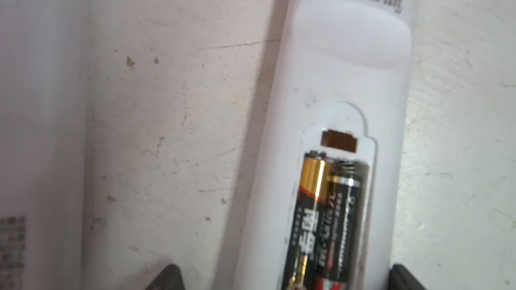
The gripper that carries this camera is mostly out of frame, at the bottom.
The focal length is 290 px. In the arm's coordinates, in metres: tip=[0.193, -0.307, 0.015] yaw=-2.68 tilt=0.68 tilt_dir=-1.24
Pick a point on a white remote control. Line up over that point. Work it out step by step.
White remote control: at (351, 56)
Where the gripper would land: (283, 287)
Gap right in the picture ≈ 0.022 m
Gap up in the picture ≈ 0.071 m
Picture right, in the arm's axes = (cos(yaw), sin(yaw)) = (cos(-2.68), sin(-2.68)) = (-0.895, -0.445)
Picture up, in the arm's axes = (-sin(yaw), cos(yaw)) = (0.445, -0.895)
Move = gap right * picture right + gap up * picture up = 0.022 * (-0.895, -0.445) + 0.071 * (0.445, -0.895) = (0.012, -0.073) m
New position = tip + move = (0.193, -0.307) + (0.012, -0.073) = (0.205, -0.380) m
Distance to move = sqrt(0.012^2 + (-0.073)^2) = 0.074 m
Lined up before moving (within 0.02 m)? 0.074 >= 0.02, so no
